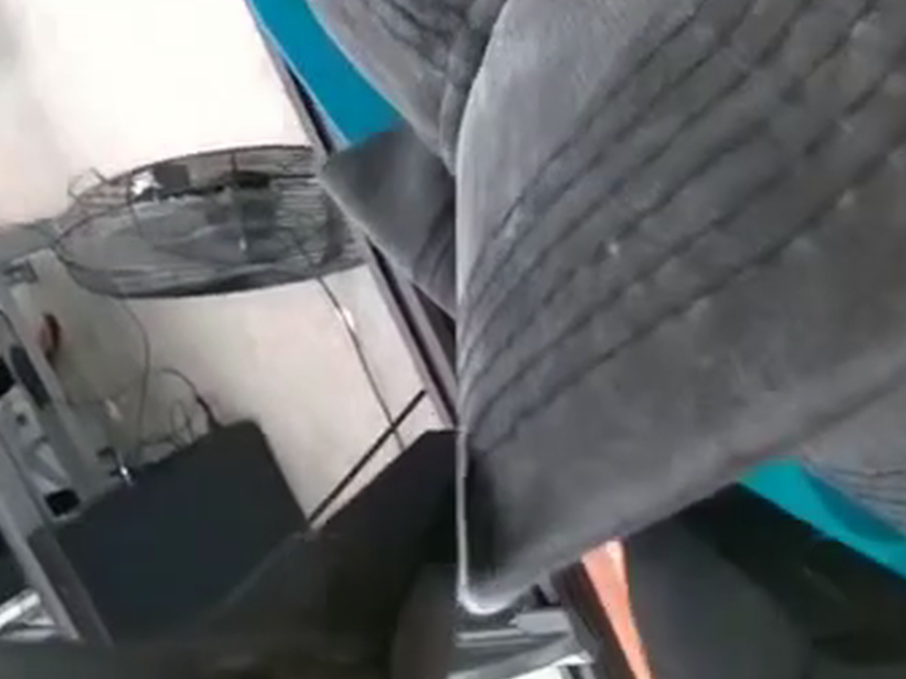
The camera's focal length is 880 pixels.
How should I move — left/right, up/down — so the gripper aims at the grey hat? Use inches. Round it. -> 1in to the right, 2in up
